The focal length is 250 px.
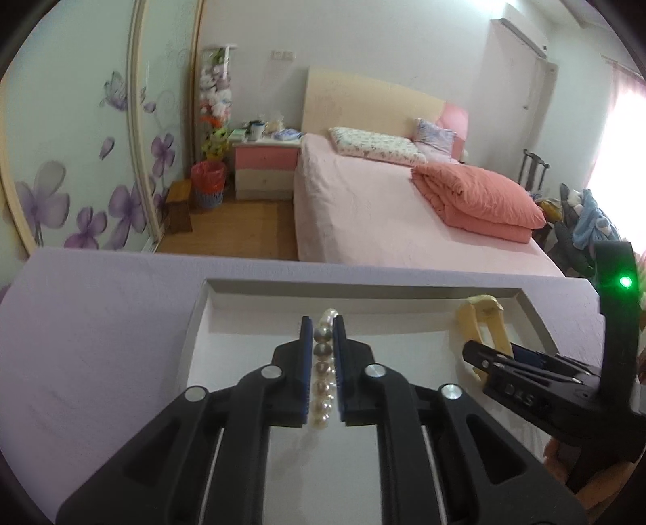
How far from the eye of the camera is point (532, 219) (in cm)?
96.1

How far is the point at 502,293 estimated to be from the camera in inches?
8.65

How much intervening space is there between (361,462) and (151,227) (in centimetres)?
152.5

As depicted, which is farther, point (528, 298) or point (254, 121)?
point (254, 121)

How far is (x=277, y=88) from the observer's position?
151.8 cm

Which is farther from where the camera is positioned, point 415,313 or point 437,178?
point 437,178

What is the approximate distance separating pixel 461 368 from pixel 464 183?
102.9 cm

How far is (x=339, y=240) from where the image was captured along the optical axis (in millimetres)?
813

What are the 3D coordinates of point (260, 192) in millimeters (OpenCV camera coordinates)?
(-455, -521, 1727)

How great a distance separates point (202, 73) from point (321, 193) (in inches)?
51.22

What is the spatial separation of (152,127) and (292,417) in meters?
1.541

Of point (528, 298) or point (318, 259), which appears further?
point (318, 259)

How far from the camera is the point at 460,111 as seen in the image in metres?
1.693

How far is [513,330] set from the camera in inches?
8.24

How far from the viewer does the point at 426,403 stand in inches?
2.56

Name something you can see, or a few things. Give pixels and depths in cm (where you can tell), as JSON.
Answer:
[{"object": "shallow white rectangular tray", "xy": [226, 319], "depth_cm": 17.5}, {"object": "white beaded pearl bracelet", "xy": [323, 376]}]

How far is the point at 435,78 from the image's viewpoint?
60.04 inches

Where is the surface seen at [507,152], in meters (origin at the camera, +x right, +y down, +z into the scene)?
(2.108, -1.270, 2.022)
